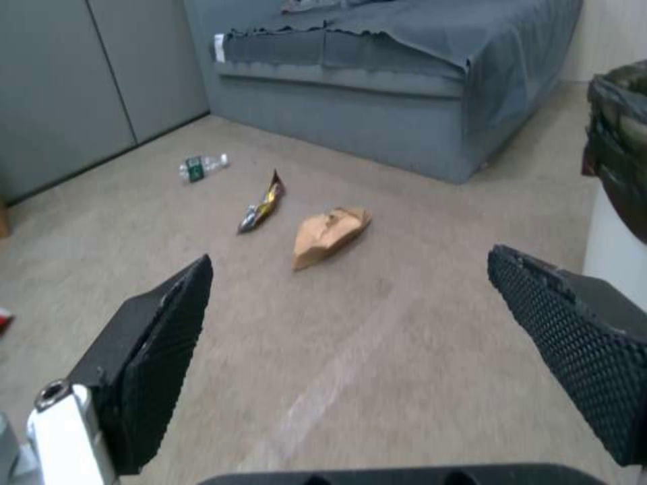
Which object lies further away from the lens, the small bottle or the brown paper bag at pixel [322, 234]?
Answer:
The small bottle.
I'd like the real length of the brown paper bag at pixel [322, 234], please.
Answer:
18.2 cm.
